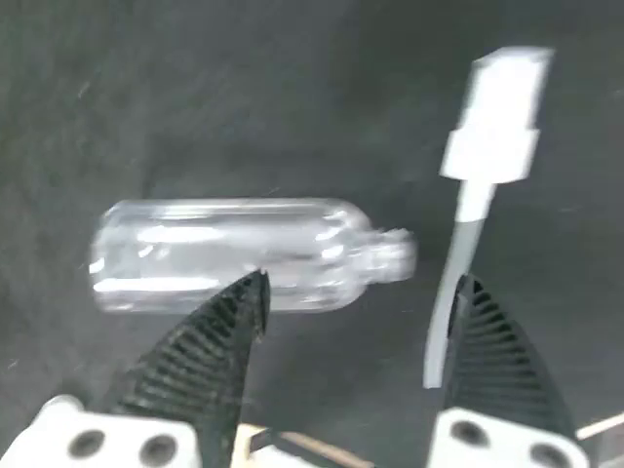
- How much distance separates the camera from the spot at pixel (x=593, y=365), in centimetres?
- ~20.3 centimetres.
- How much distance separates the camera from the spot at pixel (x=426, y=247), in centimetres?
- ~18.5 centimetres.
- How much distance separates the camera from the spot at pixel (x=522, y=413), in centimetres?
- ~8.0 centimetres.
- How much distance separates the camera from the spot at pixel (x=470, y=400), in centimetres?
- ~8.4 centimetres.
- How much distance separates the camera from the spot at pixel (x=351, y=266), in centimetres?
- ~18.8 centimetres.
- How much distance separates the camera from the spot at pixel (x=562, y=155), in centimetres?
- ~17.0 centimetres.
